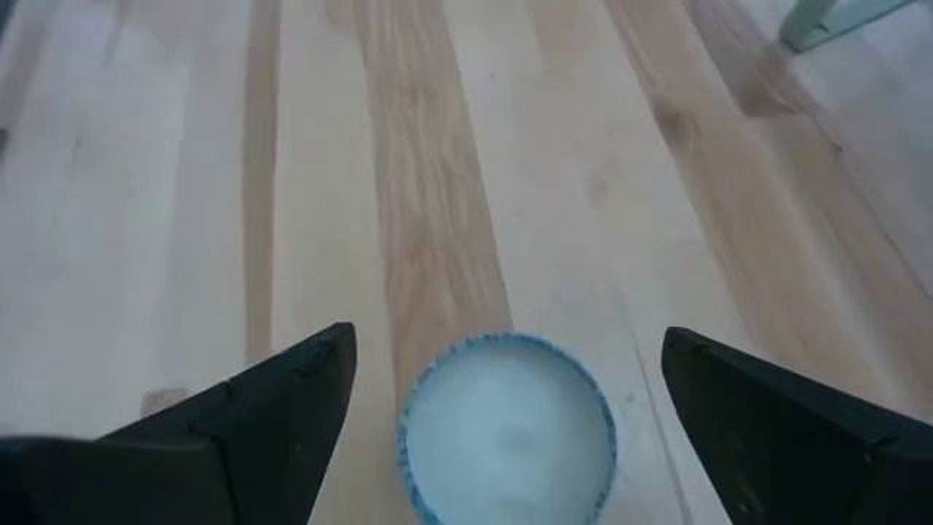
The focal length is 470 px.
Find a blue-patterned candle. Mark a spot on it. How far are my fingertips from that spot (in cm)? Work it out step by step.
Where the fingertips would meet: pixel (512, 344), depth ≈ 10.9 cm
Blue-patterned candle: pixel (508, 423), depth ≈ 13.6 cm
Ahead = object depth − fingertip depth = 13.6 − 10.9 = 2.7 cm
Right of the fingertips ≈ 0.1 cm
Down from the fingertips ≈ 2.8 cm
Straight-line distance = √(ahead² + right² + down²) = √(2.7² + 0.1² + 2.8²) = 3.9 cm
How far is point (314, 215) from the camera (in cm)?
20.4
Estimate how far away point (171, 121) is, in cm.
22.8
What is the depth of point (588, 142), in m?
0.221
